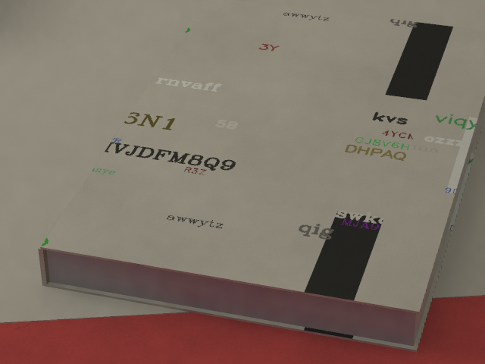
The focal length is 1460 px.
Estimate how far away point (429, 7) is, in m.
0.777
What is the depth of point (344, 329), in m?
0.555
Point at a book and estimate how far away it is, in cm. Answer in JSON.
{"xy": [285, 174], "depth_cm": 61.3}
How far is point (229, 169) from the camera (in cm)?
61.7
